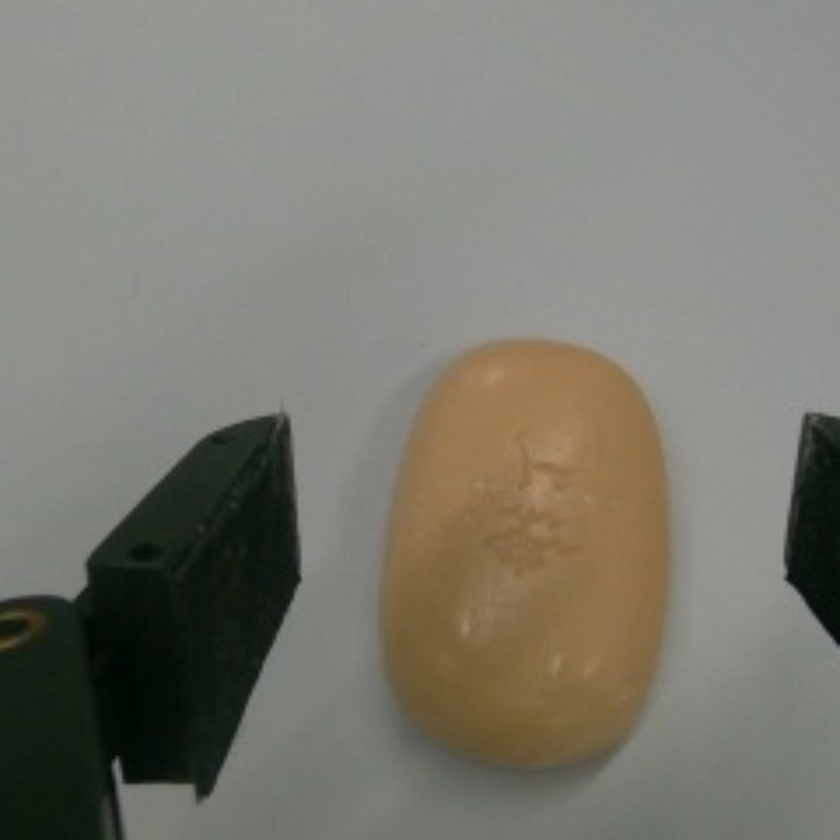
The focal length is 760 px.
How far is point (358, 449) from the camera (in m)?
0.182
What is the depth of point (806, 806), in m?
0.146
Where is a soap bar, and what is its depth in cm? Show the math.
Pixel: (526, 551)
Opposite edges: (525, 341), (525, 764)
Span in pixels = 764 - 341 = 423 px
True span ≈ 8.7 cm
Distance from the camera = focal length × true span / span in pixels = 760 × 8.7 / 423 = 15.6 cm
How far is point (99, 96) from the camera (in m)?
0.242
